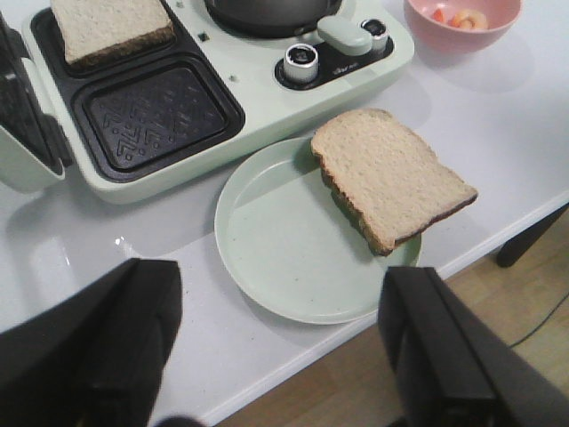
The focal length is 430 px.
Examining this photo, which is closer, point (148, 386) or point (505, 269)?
point (148, 386)

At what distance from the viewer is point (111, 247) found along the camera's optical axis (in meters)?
0.392

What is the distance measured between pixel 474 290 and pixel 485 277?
5.9 centimetres

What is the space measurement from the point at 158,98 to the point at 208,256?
0.155m

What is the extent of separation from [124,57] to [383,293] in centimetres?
40.2

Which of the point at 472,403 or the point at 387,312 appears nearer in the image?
the point at 472,403

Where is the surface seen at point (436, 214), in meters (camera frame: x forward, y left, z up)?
(0.377, -0.131, -0.018)

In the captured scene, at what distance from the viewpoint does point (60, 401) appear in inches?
2.84

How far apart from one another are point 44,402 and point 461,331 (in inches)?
2.91

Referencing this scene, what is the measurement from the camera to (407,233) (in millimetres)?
366

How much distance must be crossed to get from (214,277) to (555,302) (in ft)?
3.836

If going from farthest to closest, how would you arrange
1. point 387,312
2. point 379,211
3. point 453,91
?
point 453,91 → point 379,211 → point 387,312

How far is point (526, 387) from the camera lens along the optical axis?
0.071 meters

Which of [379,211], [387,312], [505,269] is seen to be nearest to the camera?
[387,312]

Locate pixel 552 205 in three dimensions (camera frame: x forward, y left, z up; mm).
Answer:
(429, -261, -11)

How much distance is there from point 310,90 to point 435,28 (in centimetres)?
17.4

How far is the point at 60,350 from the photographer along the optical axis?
7.2 centimetres

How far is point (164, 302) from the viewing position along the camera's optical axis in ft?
0.318

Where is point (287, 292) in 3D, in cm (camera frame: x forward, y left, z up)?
(36.7, -0.2, -8.3)

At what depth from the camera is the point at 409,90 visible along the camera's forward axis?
50.7cm

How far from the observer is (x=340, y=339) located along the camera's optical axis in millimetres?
353

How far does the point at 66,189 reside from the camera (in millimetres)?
422
